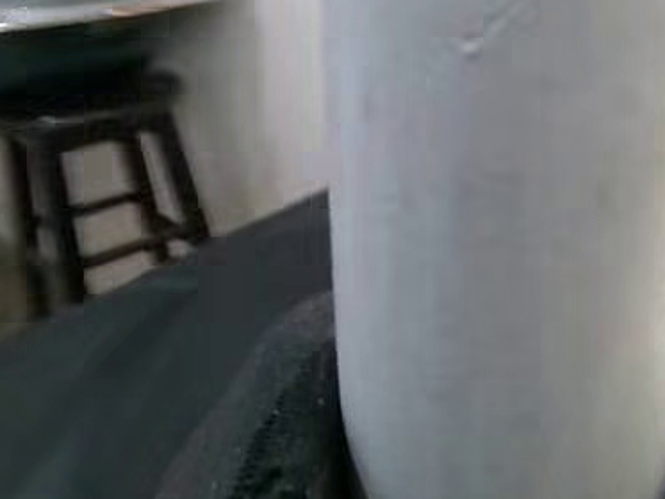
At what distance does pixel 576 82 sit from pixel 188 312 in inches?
13.79

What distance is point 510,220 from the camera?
0.05m

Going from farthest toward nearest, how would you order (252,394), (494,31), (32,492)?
(32,492) → (252,394) → (494,31)

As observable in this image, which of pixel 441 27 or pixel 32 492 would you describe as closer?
pixel 441 27

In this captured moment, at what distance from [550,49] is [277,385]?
0.133 feet

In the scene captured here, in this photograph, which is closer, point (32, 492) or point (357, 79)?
point (357, 79)

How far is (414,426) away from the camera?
2.40 inches

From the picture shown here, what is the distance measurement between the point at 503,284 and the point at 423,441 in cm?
1.6

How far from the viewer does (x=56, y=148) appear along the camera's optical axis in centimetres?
105.1

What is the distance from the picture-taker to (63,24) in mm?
971

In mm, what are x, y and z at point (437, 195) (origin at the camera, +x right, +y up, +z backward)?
(8, 4, -54)

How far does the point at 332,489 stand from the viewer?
68mm

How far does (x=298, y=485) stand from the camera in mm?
62

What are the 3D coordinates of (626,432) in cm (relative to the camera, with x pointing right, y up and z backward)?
(2.5, -1.6, -5.9)

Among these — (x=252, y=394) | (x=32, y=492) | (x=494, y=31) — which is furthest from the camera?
(x=32, y=492)

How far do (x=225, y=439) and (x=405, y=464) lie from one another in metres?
0.02

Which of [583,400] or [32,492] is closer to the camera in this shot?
[583,400]

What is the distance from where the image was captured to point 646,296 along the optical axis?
5.4cm

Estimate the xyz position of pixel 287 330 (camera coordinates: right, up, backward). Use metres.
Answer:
(-0.005, -0.009, -0.079)

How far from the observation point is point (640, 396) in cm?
5.8

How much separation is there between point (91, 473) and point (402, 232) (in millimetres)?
280

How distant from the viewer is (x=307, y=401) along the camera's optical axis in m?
0.07
